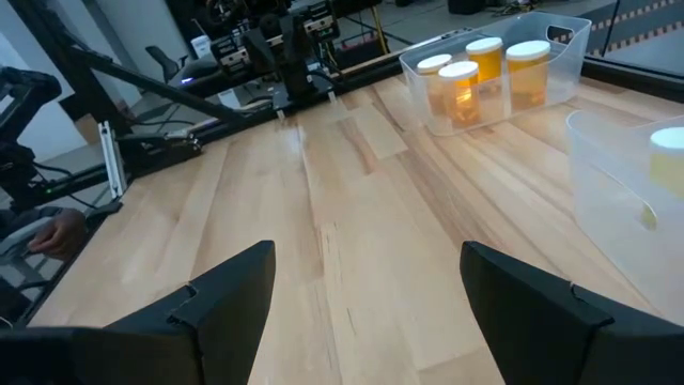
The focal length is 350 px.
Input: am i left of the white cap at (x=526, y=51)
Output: yes
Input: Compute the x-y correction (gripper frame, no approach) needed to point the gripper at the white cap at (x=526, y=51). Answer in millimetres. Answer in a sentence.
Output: Aligning the claw with the white cap at (x=526, y=51) in the tool frame takes 201 mm to the right and 70 mm up.
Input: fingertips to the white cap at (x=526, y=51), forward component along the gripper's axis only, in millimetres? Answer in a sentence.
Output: Ignoring sideways offset, the white cap at (x=526, y=51) is ahead of the fingertips along the gripper's pointing direction by 329 mm.
